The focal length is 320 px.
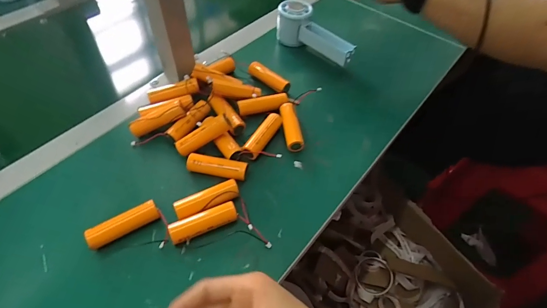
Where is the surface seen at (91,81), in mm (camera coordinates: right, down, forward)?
(-431, -170, 762)

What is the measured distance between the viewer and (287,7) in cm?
53.8

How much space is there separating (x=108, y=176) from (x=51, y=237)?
87 millimetres

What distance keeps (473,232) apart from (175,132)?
114.8 centimetres

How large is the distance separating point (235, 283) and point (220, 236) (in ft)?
0.377

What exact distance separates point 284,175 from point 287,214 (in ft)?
0.179

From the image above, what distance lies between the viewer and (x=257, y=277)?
243mm

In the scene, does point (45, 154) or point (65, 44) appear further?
point (65, 44)

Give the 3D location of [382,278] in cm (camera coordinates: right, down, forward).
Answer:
(26.3, 30.1, 77.9)

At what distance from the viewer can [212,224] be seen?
0.346 m

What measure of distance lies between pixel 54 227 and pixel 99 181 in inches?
2.59

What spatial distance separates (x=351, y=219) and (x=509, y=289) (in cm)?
54.4

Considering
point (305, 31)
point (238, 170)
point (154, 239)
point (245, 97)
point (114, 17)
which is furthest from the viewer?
point (114, 17)

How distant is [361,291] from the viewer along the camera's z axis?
30.33 inches

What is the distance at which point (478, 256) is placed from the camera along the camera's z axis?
3.598ft

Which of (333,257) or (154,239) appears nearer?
(154,239)

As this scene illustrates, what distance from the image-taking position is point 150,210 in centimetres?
34.7

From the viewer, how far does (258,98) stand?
1.475ft

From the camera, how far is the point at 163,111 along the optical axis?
0.426 meters

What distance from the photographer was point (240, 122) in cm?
43.2

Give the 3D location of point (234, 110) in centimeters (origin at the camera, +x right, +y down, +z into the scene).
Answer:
(-5.4, -6.0, 44.5)

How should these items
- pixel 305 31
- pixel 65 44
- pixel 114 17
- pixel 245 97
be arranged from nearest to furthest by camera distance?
pixel 245 97 → pixel 305 31 → pixel 65 44 → pixel 114 17

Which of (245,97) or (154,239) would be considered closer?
(154,239)
